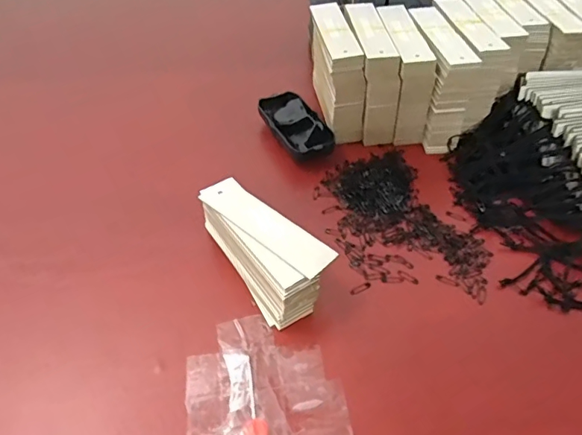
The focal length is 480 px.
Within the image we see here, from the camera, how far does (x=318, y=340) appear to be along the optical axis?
1.202 ft

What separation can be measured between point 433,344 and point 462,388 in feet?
0.119

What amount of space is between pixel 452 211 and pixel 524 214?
66 mm

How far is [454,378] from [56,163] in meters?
0.548

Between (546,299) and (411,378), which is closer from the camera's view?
(411,378)

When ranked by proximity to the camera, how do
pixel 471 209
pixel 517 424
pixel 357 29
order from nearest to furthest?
1. pixel 517 424
2. pixel 471 209
3. pixel 357 29

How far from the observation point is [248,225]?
377mm

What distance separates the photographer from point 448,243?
43.5 cm

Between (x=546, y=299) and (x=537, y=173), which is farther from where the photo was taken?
(x=537, y=173)

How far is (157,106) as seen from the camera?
0.711m

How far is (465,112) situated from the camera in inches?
19.58

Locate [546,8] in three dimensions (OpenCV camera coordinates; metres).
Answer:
(0.279, -0.228, 0.528)

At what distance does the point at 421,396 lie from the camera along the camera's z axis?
343 millimetres

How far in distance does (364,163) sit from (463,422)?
26.7cm

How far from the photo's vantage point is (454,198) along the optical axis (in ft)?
1.553

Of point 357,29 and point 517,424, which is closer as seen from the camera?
point 517,424

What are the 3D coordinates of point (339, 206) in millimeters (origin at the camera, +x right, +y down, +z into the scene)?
(47, -10, 467)

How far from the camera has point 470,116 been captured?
506 mm

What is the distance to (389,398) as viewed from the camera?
1.110 feet

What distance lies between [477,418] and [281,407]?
0.446ft

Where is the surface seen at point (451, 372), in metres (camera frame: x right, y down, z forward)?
(0.119, 0.114, 0.358)

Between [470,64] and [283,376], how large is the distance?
33.1 cm

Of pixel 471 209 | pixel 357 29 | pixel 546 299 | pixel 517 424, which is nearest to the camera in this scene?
pixel 517 424
